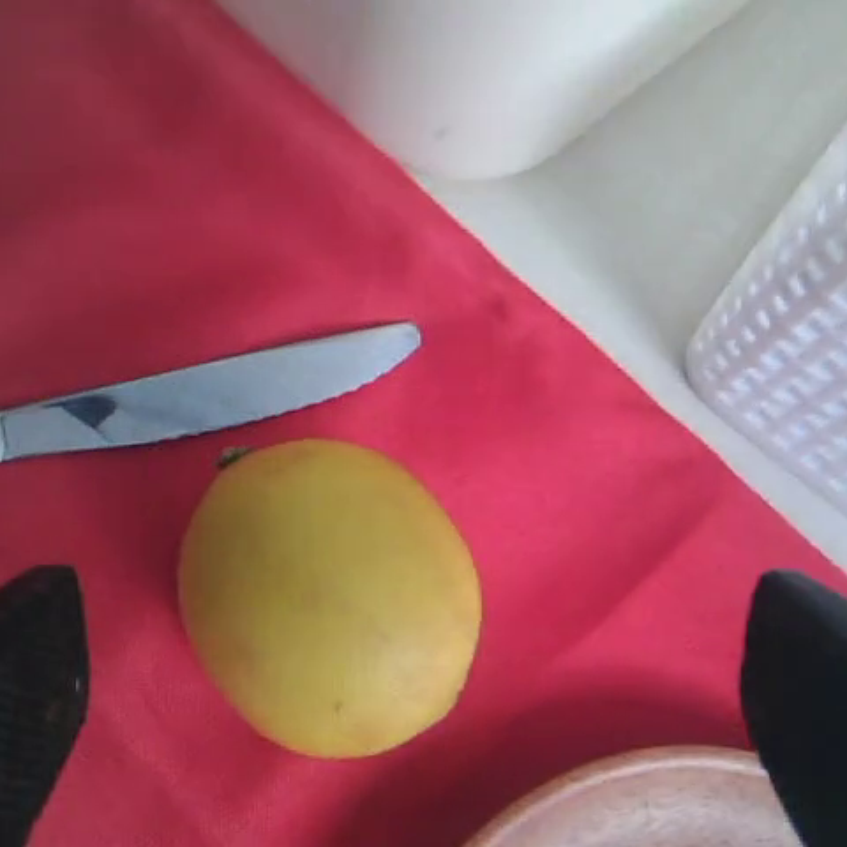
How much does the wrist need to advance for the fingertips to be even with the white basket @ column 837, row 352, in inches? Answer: 2.8
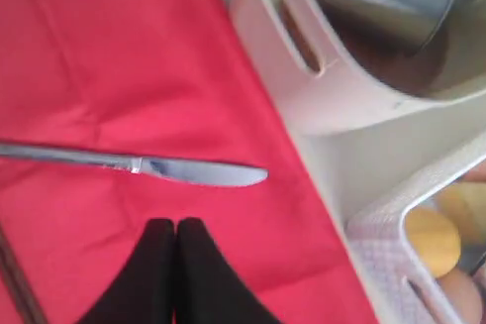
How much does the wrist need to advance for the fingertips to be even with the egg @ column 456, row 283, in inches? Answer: 7.1
